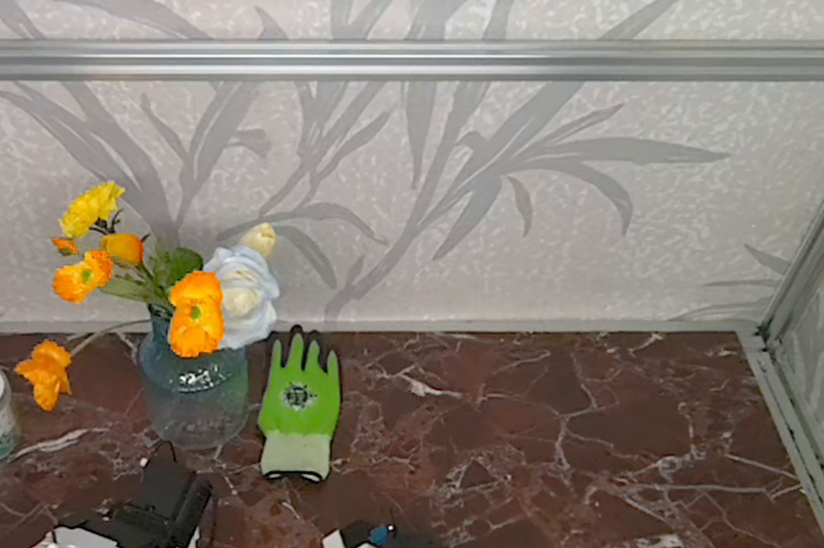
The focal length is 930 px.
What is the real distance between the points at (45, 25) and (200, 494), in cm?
52.5
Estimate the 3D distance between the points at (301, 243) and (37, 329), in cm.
37.7
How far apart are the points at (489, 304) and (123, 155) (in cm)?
51.8
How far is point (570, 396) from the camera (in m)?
1.171
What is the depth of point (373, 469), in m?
1.095
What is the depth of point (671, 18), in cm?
95.6
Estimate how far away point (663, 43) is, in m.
0.973
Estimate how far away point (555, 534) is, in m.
1.035
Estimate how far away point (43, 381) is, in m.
0.844
